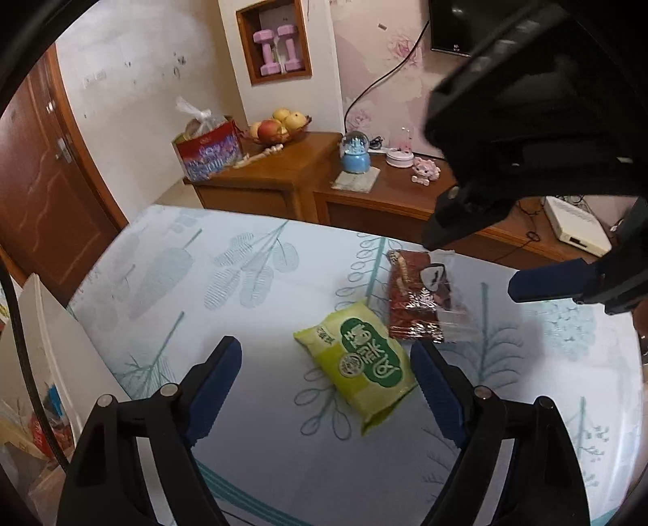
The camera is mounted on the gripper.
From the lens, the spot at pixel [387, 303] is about 6.3in away.
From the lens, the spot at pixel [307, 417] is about 4.7in away.
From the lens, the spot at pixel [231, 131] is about 27.0in away.
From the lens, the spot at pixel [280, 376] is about 5.4in away.
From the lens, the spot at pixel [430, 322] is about 5.1in away.
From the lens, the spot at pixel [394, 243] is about 7.7in away.
